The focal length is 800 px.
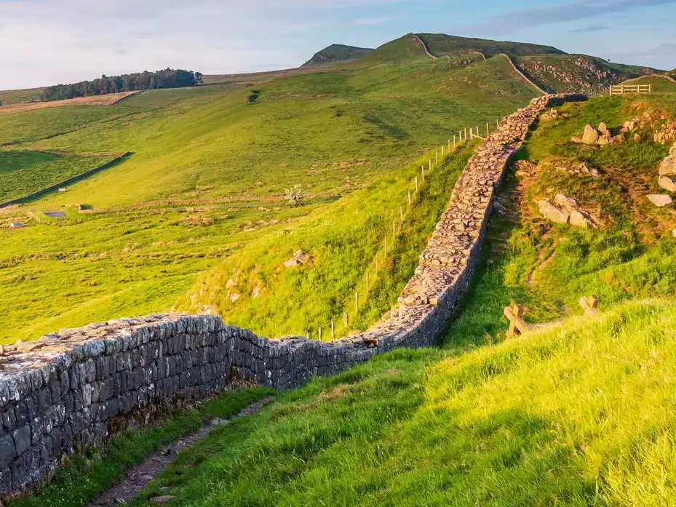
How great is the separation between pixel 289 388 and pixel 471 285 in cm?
1186

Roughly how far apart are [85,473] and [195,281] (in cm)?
4342

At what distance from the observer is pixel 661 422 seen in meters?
8.08

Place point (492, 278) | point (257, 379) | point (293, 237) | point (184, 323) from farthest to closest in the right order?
point (293, 237), point (492, 278), point (257, 379), point (184, 323)

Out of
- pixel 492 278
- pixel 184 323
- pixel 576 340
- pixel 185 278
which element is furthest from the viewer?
pixel 185 278

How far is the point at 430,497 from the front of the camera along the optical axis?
844 centimetres

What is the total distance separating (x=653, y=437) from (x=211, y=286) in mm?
32300

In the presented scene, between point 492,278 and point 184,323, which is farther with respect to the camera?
point 492,278

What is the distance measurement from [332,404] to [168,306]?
110ft

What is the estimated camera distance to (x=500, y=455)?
29.5ft

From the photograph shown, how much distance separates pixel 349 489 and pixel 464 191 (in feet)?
97.4

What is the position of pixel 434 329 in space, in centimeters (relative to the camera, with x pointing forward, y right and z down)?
(2869, 330, 268)

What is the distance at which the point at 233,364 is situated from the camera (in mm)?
20246

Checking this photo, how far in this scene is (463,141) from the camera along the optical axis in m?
50.0

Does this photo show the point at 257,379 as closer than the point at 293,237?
Yes

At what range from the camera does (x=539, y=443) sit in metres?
8.98

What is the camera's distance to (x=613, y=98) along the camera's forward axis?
155ft

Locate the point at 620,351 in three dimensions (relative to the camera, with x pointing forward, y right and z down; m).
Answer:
(10.99, 3.61, 1.28)

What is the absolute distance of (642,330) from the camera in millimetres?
11819

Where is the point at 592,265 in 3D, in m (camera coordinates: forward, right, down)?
(32.18, 9.56, 0.48)

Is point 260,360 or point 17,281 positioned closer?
point 260,360

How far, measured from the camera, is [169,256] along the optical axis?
254 feet

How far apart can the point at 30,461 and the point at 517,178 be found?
104 ft
